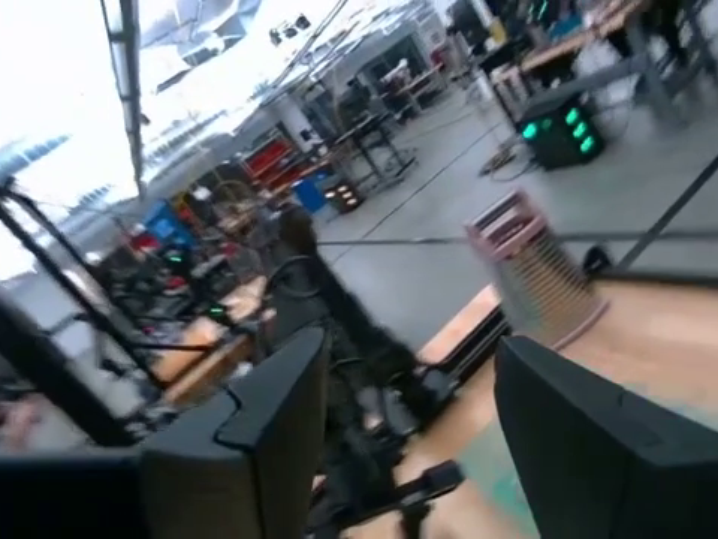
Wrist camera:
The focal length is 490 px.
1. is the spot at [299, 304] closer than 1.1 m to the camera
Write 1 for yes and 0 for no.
1
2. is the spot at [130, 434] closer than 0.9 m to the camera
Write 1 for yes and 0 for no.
1
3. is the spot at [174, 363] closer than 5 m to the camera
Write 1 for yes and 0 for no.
1
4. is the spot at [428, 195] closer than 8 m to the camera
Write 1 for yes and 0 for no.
1
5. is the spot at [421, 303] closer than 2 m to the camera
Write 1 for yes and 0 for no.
0
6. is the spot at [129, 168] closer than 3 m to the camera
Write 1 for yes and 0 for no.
0
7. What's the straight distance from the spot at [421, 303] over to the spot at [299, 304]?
Around 2.74 m.
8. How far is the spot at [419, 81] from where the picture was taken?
Around 6.15 m.
